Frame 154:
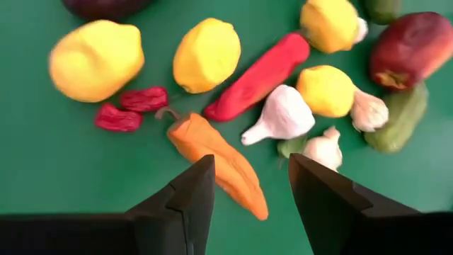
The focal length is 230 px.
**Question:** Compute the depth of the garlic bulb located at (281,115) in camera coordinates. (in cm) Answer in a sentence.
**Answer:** The garlic bulb located at (281,115) sits about 22.8 centimeters away.

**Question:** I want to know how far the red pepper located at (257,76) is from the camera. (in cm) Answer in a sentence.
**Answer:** Its depth is about 22.4 centimeters.

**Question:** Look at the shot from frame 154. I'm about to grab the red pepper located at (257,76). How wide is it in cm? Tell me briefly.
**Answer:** About 3.1 centimeters across.

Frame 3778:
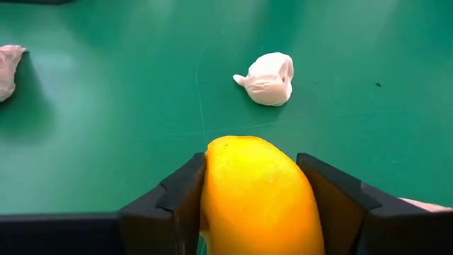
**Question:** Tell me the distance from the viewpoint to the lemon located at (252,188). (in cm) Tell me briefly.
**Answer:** Around 8.2 centimeters.

